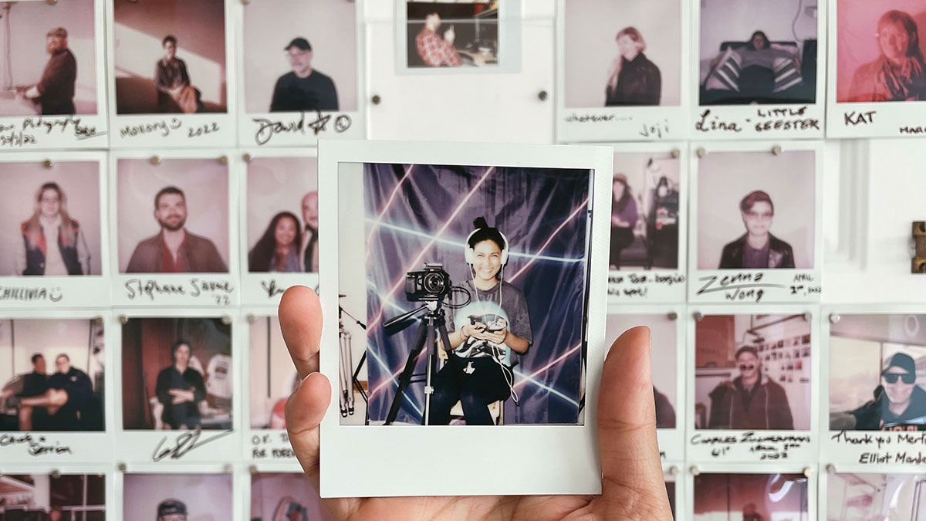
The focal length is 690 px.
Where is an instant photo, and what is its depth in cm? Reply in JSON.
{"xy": [464, 307], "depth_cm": 21.2}
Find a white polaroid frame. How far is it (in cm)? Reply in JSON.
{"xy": [466, 474], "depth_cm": 21.2}
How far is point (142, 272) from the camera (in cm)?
30.4
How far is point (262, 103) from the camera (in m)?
0.30
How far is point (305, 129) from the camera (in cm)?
29.7
